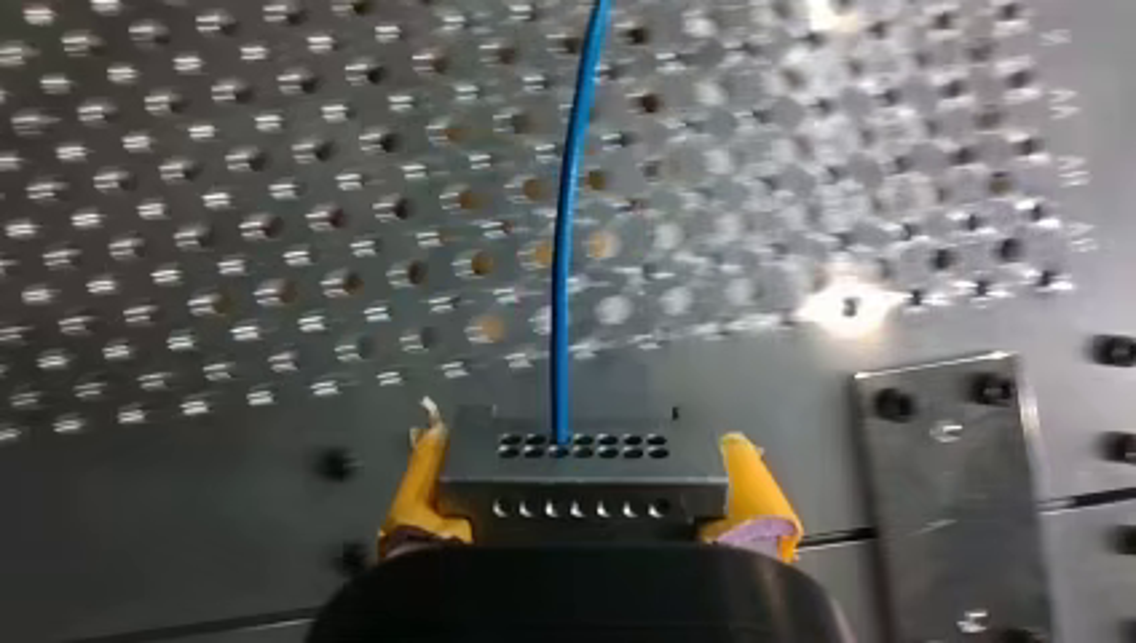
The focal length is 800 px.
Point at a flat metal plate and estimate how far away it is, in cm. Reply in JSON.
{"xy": [952, 494], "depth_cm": 24.6}
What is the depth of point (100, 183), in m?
0.241
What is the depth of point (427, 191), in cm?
24.2
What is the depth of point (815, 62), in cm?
24.0
